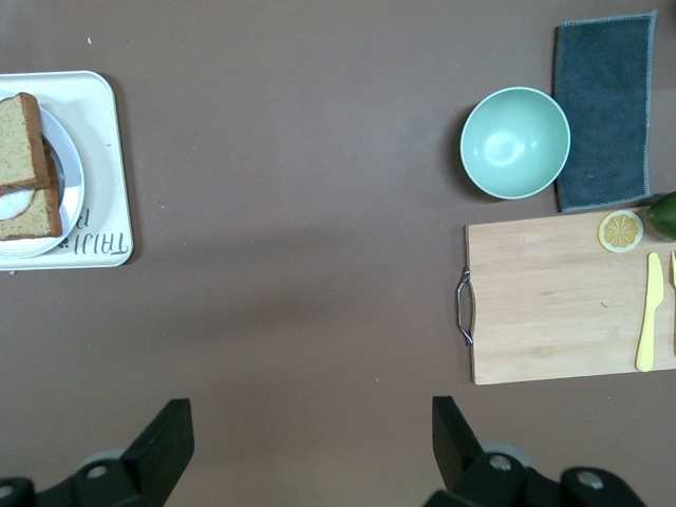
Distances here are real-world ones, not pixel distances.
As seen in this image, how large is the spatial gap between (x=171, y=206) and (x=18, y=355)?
0.340m

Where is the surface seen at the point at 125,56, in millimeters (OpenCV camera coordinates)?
(-289, -266, 542)

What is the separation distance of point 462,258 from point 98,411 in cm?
60.0

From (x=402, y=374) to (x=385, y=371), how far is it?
0.089ft

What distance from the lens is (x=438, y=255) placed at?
573mm

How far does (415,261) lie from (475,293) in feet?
0.310

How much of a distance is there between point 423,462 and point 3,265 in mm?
693

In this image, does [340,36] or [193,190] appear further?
[193,190]

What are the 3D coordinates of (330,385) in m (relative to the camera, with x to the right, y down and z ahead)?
(-0.016, 0.194, 0.612)

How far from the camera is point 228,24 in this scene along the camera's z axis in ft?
1.743

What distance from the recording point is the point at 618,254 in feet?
1.820

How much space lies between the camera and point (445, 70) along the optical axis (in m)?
0.532

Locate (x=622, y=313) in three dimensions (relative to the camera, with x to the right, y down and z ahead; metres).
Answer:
(0.396, 0.082, 0.569)

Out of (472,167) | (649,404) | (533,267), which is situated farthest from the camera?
(649,404)

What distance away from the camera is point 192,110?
0.551m

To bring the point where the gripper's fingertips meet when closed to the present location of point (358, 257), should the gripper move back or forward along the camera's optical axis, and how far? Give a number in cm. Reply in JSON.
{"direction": "forward", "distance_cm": 41.4}

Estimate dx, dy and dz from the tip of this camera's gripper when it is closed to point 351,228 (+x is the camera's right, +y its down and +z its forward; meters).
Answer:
(0.026, -0.097, 0.407)

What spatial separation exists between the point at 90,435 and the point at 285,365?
1.103ft

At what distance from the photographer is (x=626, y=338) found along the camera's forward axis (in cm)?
57.5

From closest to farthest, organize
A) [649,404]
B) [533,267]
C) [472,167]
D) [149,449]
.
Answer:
[149,449], [472,167], [533,267], [649,404]

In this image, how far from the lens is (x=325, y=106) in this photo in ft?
1.786

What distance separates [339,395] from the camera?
24.18 inches

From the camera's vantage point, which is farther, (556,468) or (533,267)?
(556,468)

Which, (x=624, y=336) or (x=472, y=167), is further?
(x=624, y=336)

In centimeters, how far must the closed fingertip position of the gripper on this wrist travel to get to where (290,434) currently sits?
51.6

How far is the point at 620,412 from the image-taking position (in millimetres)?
602

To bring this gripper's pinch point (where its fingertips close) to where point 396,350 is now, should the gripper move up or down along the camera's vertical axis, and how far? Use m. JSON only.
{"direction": "down", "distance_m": 0.079}
